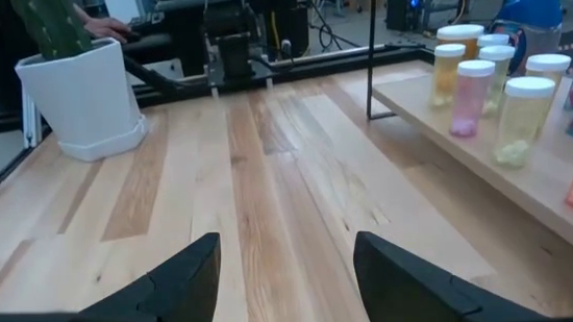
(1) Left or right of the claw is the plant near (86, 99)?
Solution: left
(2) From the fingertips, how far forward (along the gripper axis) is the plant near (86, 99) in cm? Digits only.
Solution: 35.6
